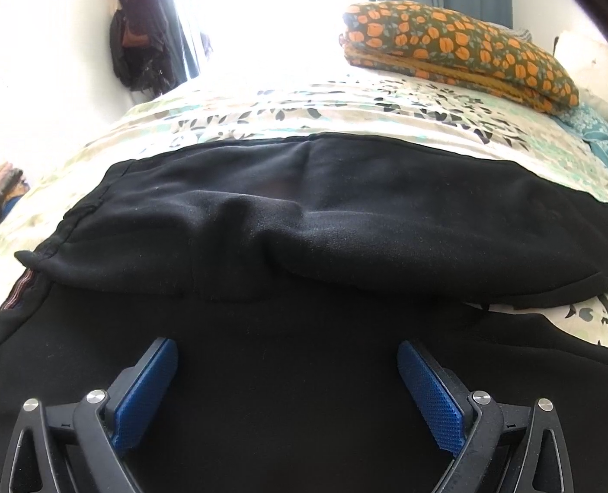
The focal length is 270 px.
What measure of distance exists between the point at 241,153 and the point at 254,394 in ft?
0.64

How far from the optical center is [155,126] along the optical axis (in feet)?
1.28

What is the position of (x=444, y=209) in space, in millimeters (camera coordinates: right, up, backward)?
(96, 27, -163)

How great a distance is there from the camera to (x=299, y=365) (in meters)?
0.09

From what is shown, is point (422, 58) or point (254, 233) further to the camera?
point (422, 58)

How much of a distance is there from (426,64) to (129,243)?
0.95 metres

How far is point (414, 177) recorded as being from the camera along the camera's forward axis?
0.19 m

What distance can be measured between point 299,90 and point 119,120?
0.52m

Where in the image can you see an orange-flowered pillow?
(460, 36)

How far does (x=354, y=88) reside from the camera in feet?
1.53

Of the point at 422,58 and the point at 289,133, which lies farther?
the point at 422,58

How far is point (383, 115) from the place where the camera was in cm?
31.8

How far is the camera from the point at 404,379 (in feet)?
0.29

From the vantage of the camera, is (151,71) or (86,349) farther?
(151,71)

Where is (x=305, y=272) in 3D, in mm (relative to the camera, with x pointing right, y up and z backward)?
(0, -9, -98)

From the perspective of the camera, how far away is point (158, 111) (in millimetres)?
489

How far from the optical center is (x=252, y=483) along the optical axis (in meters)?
0.07

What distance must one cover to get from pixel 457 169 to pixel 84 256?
0.29 metres
